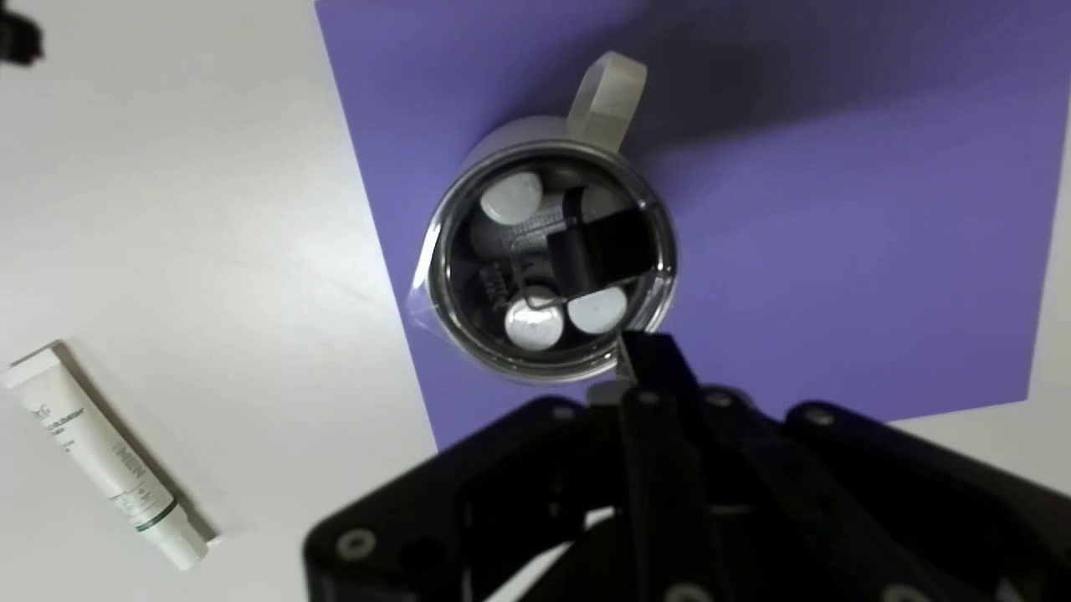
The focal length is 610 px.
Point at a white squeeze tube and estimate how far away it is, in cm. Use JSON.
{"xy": [105, 457], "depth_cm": 32.8}
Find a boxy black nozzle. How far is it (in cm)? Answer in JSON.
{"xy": [606, 250], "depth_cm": 20.0}
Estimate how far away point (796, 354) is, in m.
0.327
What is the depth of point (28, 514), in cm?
35.9
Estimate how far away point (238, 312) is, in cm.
31.6
